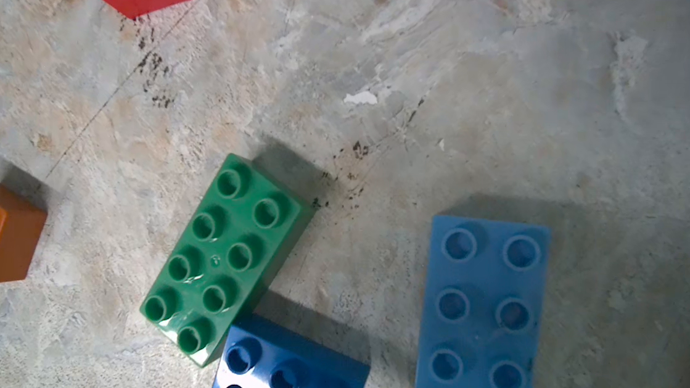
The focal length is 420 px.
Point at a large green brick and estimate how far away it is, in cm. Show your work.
Pixel: (247, 224)
Opposite edges: (174, 341), (273, 180)
Apparent size = sqrt((273 - 174)^2 + (341 - 180)^2) = 189 px
Actual size ≈ 6.1 cm
Depth = focal length * actual size / apparent size = 420 * 6.1 / 189 = 13.6 cm
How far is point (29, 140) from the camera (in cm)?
18.6
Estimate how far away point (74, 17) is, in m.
0.180
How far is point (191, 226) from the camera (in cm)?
14.0
